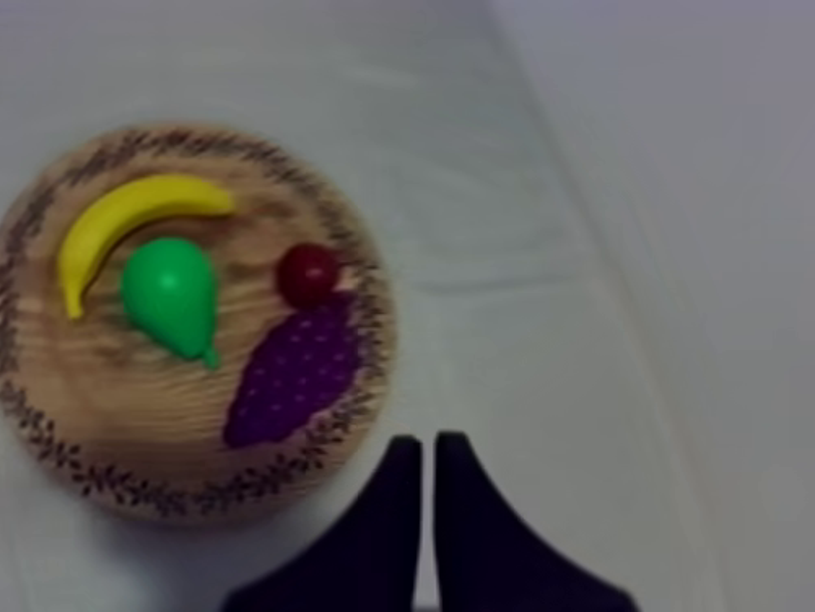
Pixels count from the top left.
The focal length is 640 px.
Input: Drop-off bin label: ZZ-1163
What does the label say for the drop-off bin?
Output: The drop-off bin label is ZZ-1163.
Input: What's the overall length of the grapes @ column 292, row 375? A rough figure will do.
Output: 5 in
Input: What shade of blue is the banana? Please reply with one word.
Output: Yellow
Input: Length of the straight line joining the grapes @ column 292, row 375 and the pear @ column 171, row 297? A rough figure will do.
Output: 4 in
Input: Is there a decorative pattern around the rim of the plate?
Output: Yes, a dark leafy pattern runs around the rim.
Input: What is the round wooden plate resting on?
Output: It is resting on a pale, light-coloured surface.
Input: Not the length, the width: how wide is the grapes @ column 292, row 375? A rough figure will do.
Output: 2 in
